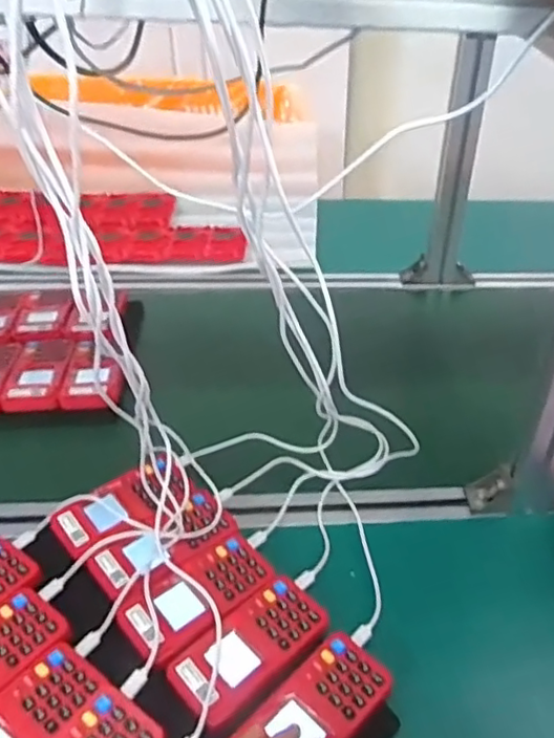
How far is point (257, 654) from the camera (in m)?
0.473
